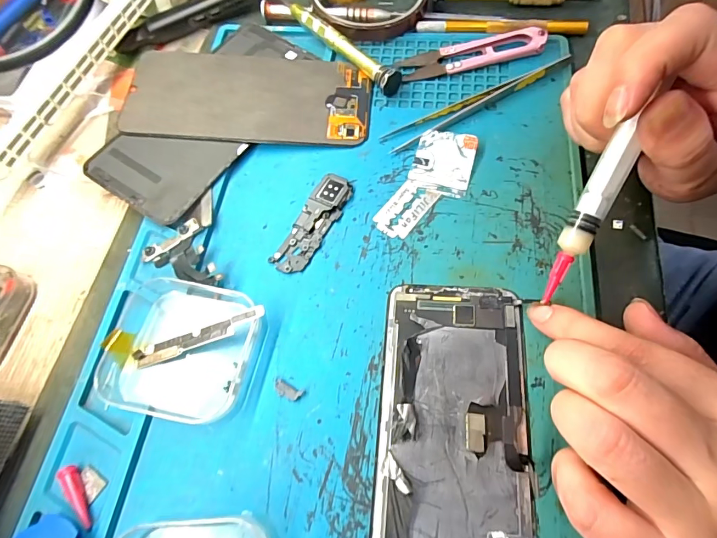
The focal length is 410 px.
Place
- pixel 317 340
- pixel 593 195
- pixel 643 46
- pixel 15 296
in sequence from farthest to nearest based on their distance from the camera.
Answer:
pixel 15 296
pixel 317 340
pixel 593 195
pixel 643 46

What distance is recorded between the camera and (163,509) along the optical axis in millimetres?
185

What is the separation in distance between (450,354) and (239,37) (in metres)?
0.25

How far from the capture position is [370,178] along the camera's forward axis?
0.25 meters

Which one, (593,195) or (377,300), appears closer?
(593,195)

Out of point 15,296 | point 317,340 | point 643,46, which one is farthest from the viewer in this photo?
point 15,296

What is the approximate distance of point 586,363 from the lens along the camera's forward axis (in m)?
0.15

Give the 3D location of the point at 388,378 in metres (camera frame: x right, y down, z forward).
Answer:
(0.015, 0.052, 0.196)

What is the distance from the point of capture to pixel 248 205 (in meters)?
0.25

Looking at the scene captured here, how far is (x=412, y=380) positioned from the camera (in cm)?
19.3

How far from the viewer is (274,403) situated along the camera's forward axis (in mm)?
199

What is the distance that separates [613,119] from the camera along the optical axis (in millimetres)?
155

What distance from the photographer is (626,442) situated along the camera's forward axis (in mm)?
129

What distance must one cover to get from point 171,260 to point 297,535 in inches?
5.98

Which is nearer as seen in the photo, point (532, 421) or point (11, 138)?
point (532, 421)

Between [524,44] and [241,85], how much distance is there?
0.19 meters

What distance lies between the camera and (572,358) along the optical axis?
0.15 metres

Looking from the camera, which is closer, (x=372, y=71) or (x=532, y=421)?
(x=532, y=421)

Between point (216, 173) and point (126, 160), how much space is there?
0.05 meters

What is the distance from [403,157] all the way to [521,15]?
149mm

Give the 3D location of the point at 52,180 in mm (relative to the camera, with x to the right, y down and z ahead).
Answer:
(-194, -57, 279)

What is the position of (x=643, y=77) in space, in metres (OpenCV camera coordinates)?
(0.105, -0.071, 0.146)

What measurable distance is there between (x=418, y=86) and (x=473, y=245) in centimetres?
12.2
